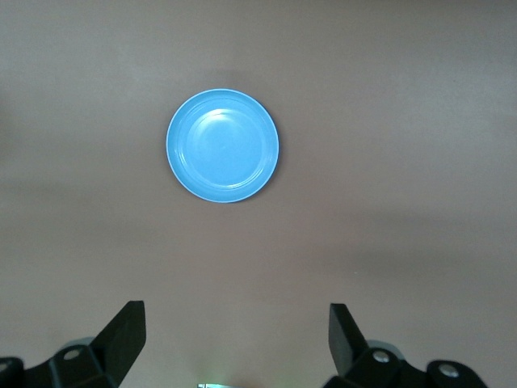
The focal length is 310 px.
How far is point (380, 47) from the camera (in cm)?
52.6
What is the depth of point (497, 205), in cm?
56.9
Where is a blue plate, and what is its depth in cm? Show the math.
Location: (221, 133)
Opposite edges: (222, 89), (222, 202)
Apparent span = 202 - 89 = 113 px
True span ≈ 19.7 cm
Depth = focal length × true span / apparent span = 310 × 19.7 / 113 = 54.0 cm
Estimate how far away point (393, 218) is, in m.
0.583
